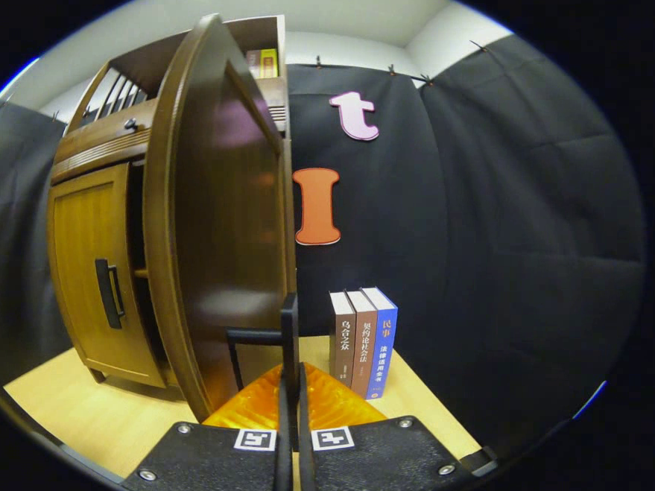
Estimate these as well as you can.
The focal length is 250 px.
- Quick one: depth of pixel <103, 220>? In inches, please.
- 11.6 inches
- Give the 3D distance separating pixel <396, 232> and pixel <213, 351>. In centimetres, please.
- 89.3 centimetres
